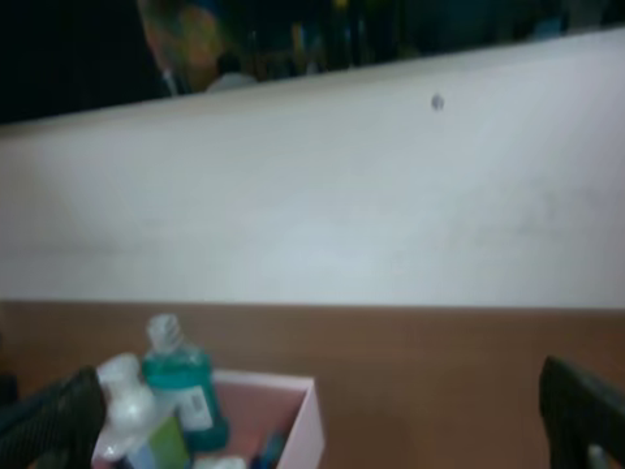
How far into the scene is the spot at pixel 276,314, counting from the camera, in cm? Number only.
76.2
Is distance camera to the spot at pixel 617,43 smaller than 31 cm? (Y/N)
N
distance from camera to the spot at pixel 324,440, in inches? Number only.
19.0
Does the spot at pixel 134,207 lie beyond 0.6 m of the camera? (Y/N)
Y
